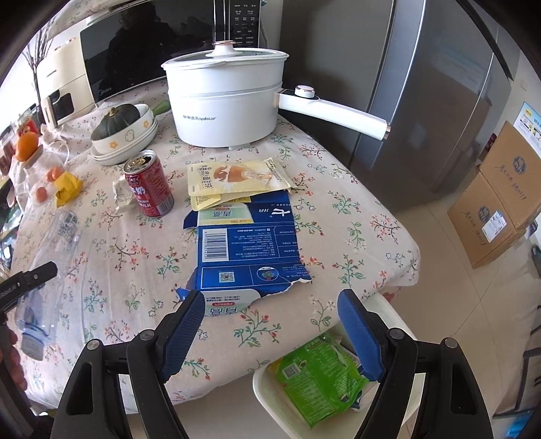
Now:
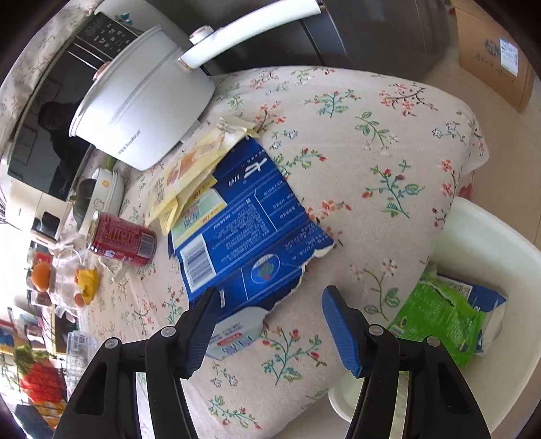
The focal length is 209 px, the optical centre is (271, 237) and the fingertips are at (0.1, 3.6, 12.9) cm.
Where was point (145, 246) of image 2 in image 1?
[166, 204]
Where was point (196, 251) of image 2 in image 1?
[218, 237]
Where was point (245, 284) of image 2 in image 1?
[252, 275]
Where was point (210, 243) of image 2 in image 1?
[231, 239]
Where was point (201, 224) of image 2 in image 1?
[229, 223]
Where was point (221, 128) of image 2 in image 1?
[270, 168]
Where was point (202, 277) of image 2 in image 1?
[216, 256]
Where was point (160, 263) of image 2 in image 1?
[170, 225]
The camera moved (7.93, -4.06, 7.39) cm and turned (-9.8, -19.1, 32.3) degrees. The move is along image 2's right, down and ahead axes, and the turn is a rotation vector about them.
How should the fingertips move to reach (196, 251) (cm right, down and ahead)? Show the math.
Same point in image 1: (218, 237)
Lens distortion: small
Corrected for the turn = (218, 237) rotated by (9.8, 19.1, -32.3) degrees = (283, 212)
Disparity in x = 283 - 196 = 87 px
Pixels from centre = 283 - 271 = 12 px
Depth = (focal length × move right - pixels from centre × move ahead) / disparity = (209 × 7.93 - 12 × 7.39) / 87 = (1657.37 - 88.68) / 87 = 1568.69 / 87 = 18.0 cm
Right of the camera ≈ -6.8 cm
Down from the camera ≈ 1.2 cm
Offset = (right, down, depth) - fingertips = (-6.8, 1.2, 18.0) - (0.1, 3.6, 12.9) = (-6.9, -2.4, 5.1) cm
If I closed now, would that point be between the fingertips? no
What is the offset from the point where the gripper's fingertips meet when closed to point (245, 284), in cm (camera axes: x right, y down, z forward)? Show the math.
Same point in image 1: (252, 275)
Lens distortion: small
Corrected for the turn = (252, 275) rotated by (9.8, 19.1, -32.3) degrees = (333, 226)
Disparity in x = 333 - 245 = 88 px
Pixels from centre = 333 - 271 = 62 px
Depth = (focal length × move right - pixels from centre × move ahead) / disparity = (209 × 7.93 - 62 × 7.39) / 88 = (1657.37 - 458.18) / 88 = 1199.19 / 88 = 13.6 cm
Right of the camera = (x - centre x) × depth / focal length = (245 - 271) × 13.6 / 209 = -1.7 cm
Down from the camera = (y - centre y) × depth / focal length = (284 - 237) × 13.6 / 209 = 3.1 cm
Offset = (right, down, depth) - fingertips = (-1.7, 3.1, 13.6) - (0.1, 3.6, 12.9) = (-1.8, -0.5, 0.7) cm
If I closed now, would that point be between the fingertips? maybe
